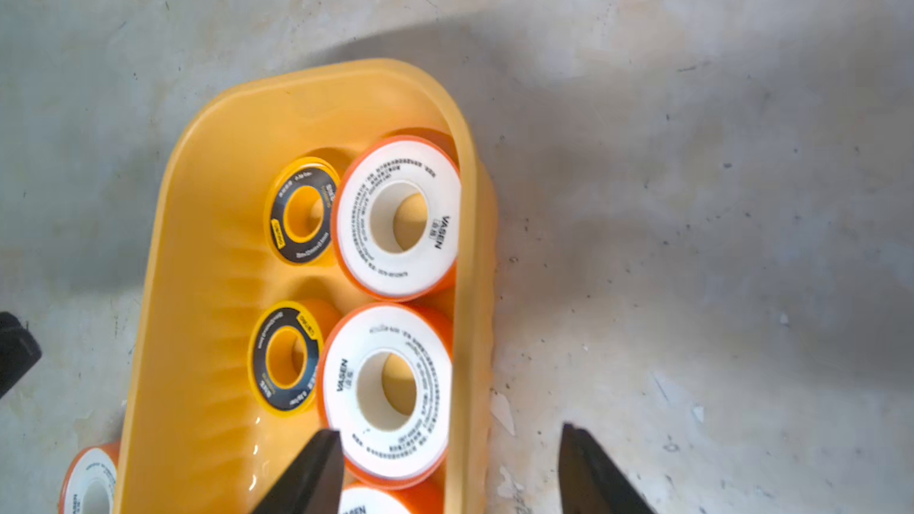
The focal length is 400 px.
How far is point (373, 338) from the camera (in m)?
0.18
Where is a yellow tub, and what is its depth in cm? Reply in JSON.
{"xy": [209, 451], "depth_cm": 19.9}
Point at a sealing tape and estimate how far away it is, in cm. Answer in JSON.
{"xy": [402, 168], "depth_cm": 18.2}
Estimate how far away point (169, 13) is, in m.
0.34
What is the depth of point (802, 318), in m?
0.14
